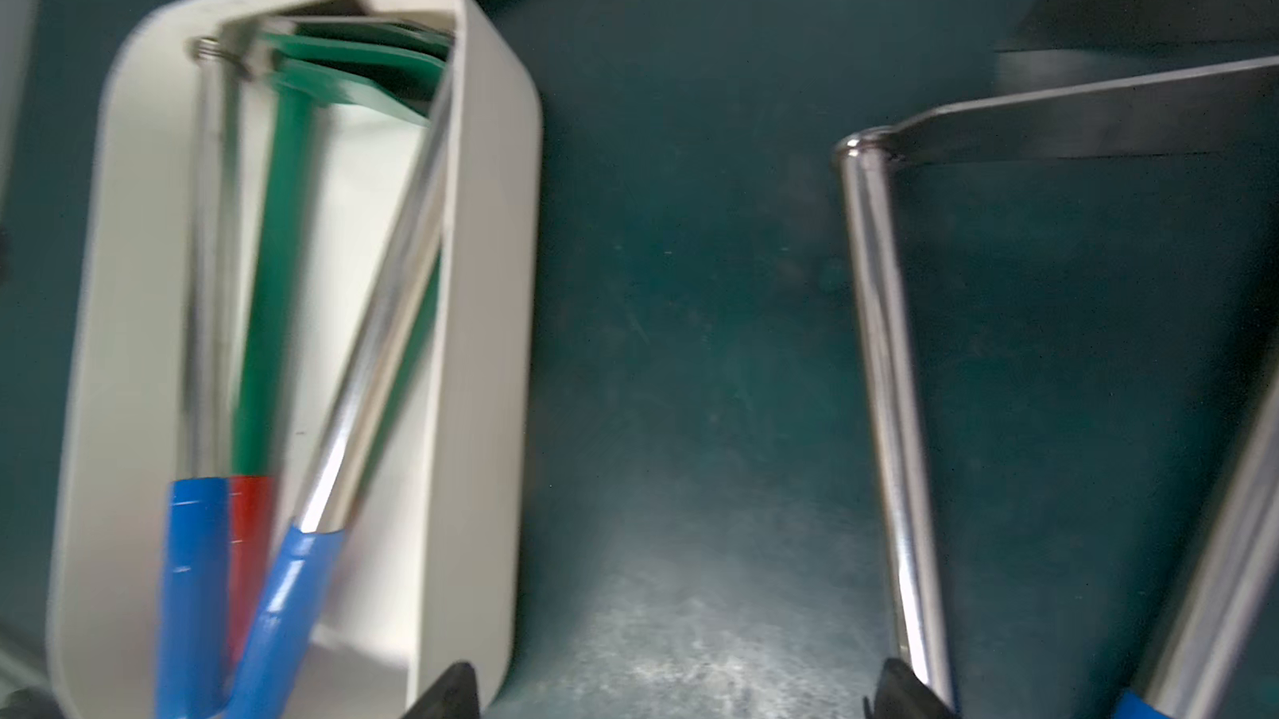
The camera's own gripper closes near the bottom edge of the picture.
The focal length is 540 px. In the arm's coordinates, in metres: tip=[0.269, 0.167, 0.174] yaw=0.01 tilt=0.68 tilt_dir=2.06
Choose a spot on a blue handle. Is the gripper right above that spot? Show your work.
Blue handle: pixel (308, 552)
Going straight down, the gripper lands at: (790, 557)
Error right in the picture ≈ -0.225 m
Error up in the picture ≈ -0.003 m
Picture right, in the arm's axes = (cos(yaw), sin(yaw)) = (cos(0.01), sin(0.01)) = (1.000, 0.010)
Picture up, in the arm's axes = (-sin(yaw), cos(yaw)) = (-0.010, 1.000)
Move = error right · picture right + error up · picture up = -0.225 · (1.000, 0.010) + (-0.003) · (-0.010, 1.000) = (-0.225, -0.005) m
Goal = tip + move = (0.269, 0.167) + (-0.225, -0.005) = (0.044, 0.162) m
Distance to move = √((-0.225)² + (-0.005)²) = 0.225 m
Lined up (within 0.02 m)? 0.225 ≥ 0.02, so no
